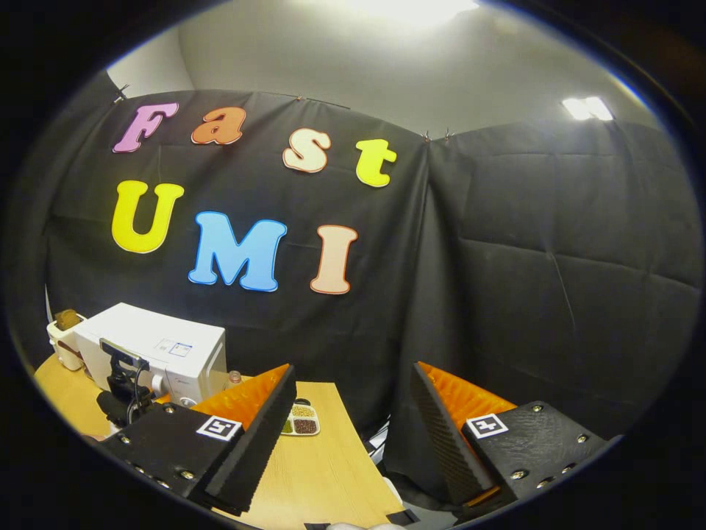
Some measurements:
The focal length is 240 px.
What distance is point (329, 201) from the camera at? 930 mm.
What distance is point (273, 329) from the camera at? 886 mm.
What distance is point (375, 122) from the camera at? 983 mm.
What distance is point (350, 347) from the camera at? 993 mm.
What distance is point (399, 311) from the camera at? 1025 mm.
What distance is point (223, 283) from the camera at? 809 mm.
